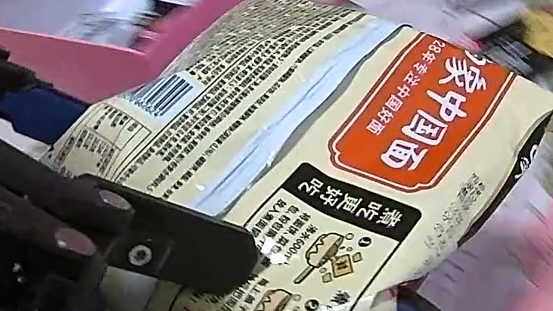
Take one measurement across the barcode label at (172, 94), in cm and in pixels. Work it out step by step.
Physical size ~ 2.0 cm
Endpoints: (140, 109), (199, 83)
Size in the image = sqrt((199 - 140)**2 + (109 - 83)**2) = 64 px
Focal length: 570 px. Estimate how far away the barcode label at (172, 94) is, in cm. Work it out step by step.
Distance from the camera = focal length * physical size / size in the image = 570 * 2.0 / 64 = 17.8 cm
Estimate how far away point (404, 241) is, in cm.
12.9
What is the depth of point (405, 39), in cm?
16.4
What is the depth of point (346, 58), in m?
0.16
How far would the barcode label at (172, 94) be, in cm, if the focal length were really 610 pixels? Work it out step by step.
Distance from the camera = focal length * physical size / size in the image = 610 * 2.0 / 64 = 19.1 cm
